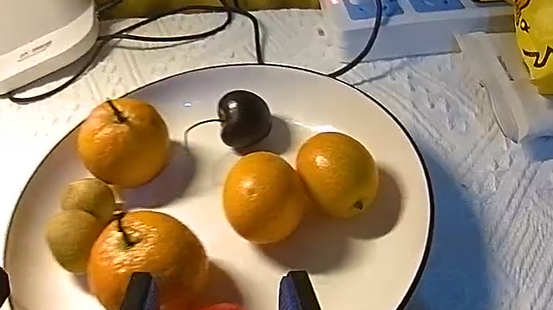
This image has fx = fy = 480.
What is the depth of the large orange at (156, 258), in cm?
17.5
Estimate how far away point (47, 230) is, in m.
0.193
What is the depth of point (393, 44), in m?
0.266
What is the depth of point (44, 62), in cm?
32.2
